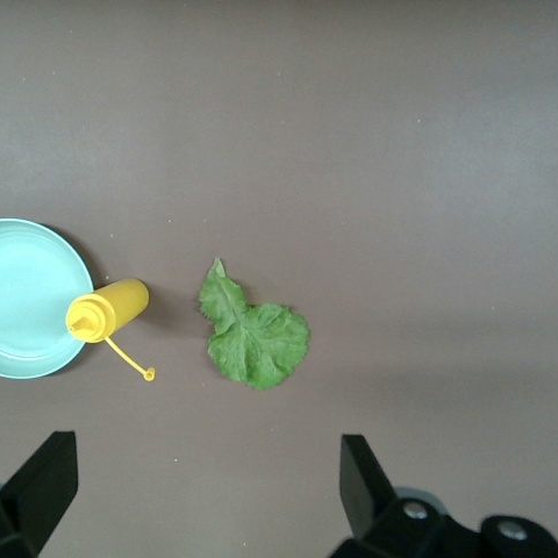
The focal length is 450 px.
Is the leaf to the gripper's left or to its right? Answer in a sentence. The answer is right.
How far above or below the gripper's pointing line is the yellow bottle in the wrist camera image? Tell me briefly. Approximately 0.1cm up.
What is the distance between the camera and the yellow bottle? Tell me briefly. Roughly 41.4cm from the viewpoint.
